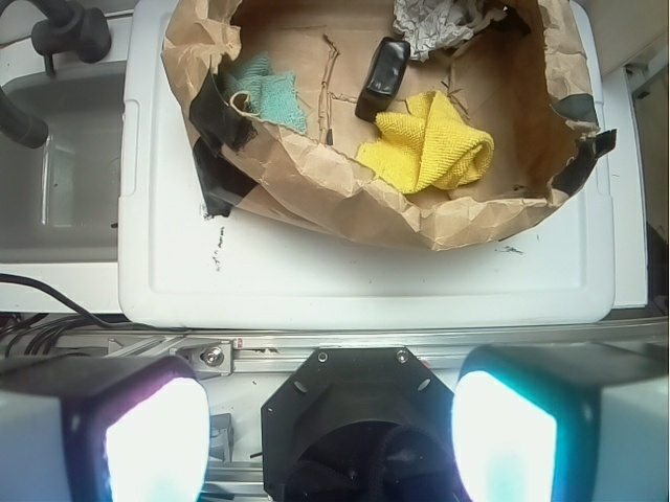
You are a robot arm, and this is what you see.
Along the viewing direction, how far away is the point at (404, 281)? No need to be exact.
about 27 cm
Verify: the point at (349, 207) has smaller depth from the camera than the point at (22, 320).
yes
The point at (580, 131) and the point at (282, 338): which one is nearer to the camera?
the point at (580, 131)
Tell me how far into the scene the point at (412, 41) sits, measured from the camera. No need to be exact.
about 27 cm
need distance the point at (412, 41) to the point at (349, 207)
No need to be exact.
about 19 cm
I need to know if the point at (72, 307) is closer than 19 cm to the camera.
no
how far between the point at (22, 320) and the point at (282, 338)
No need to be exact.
about 25 cm
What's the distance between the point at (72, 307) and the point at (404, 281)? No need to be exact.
about 29 cm
